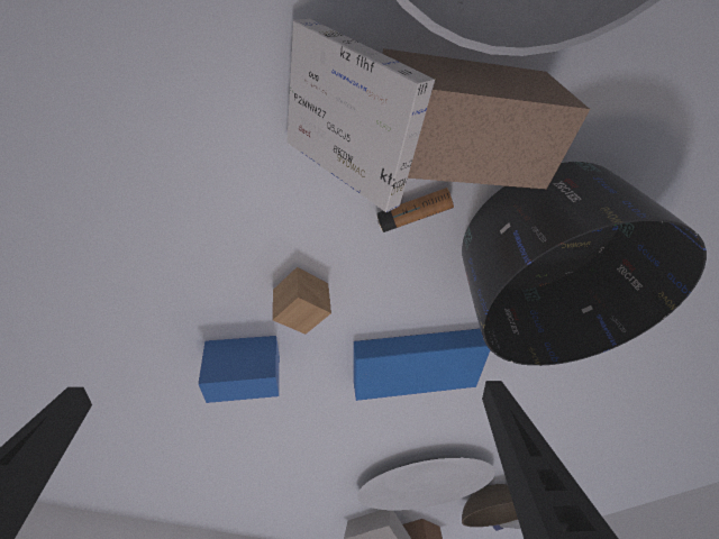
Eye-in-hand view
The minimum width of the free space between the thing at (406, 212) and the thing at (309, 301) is 7 cm.
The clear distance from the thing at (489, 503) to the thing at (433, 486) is 2 cm.
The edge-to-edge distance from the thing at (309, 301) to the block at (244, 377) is 5 cm.
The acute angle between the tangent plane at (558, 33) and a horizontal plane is 83°.
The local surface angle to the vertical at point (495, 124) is 90°.
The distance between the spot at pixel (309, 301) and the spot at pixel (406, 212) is 9 cm.
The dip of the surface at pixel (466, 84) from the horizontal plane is 90°.
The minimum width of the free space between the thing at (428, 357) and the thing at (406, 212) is 14 cm.
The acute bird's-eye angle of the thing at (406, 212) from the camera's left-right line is 20°.
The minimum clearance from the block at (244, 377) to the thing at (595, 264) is 17 cm.
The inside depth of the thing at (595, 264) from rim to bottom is 7 cm.
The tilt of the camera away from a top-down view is 45°.
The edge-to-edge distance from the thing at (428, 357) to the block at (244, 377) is 7 cm.
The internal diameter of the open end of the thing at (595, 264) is 14 cm.
